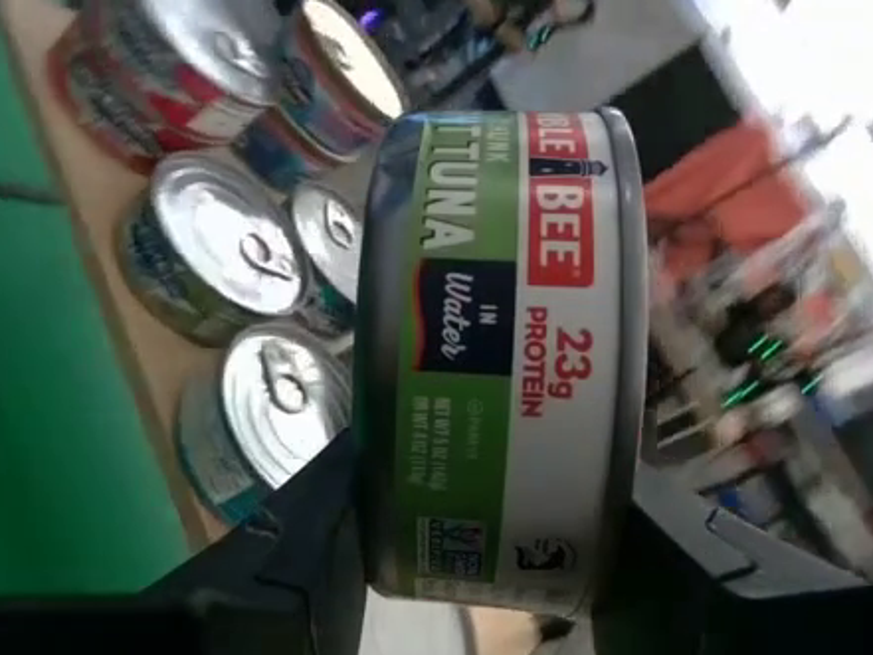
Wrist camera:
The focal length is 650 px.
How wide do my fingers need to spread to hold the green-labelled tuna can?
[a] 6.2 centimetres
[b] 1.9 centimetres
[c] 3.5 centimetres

[c] 3.5 centimetres

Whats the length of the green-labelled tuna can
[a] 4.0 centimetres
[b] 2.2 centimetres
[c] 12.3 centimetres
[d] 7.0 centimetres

[d] 7.0 centimetres

